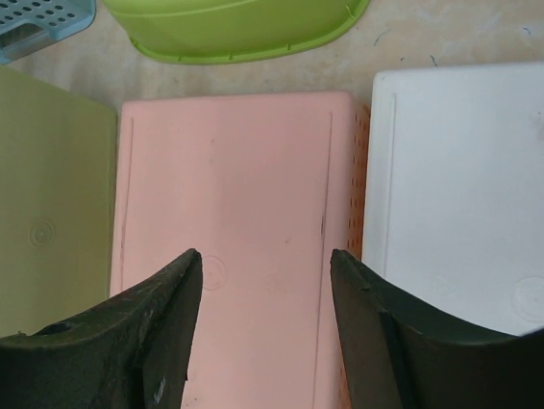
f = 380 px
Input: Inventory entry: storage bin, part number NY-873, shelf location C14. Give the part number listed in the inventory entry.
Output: The part number listed is NY-873.
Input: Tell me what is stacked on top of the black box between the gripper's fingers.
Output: The box between the gripper's fingers is pink, not black, and nothing is stacked on it.
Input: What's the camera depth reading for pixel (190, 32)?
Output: about 13 in
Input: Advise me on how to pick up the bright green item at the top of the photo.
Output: Grip it gently by its rim, as it looks like thin plastic that could flex if squeezed hard.
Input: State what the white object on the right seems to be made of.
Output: It seems to be made of smooth molded plastic.
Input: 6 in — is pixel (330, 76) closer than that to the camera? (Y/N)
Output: N
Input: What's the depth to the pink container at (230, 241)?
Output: about 11 in
